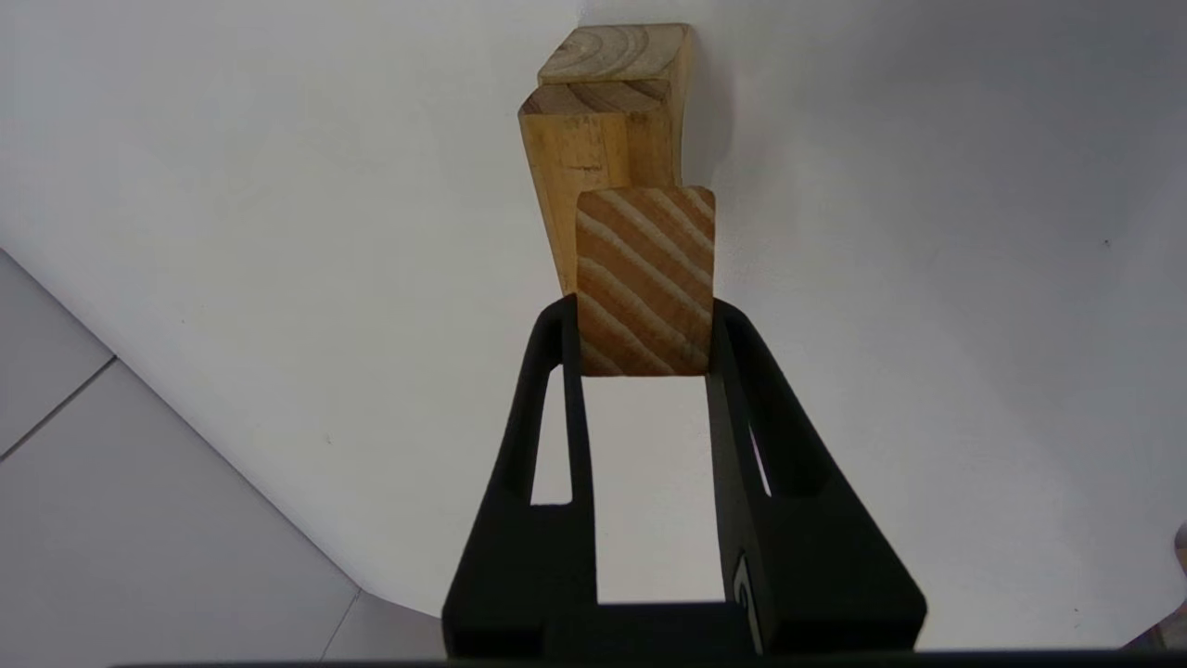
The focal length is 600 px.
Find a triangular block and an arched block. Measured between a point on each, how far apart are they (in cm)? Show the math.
Triangular block: at (644, 278), depth ~ 10.7 cm
Arched block: at (617, 56), depth ~ 13.0 cm
Gap in the image plane ~ 5.1 cm
Depth gap = 13.0 - 10.7 = 2.3 cm
Total distance = sqrt(gap in the image plane**2 + depth gap**2) = sqrt(5.1**2 + 2.3**2) = 5.6 cm
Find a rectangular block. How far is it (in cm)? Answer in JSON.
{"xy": [580, 157], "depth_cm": 12.1}
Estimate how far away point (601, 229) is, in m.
0.106
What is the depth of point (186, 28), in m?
0.185
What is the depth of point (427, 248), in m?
0.225
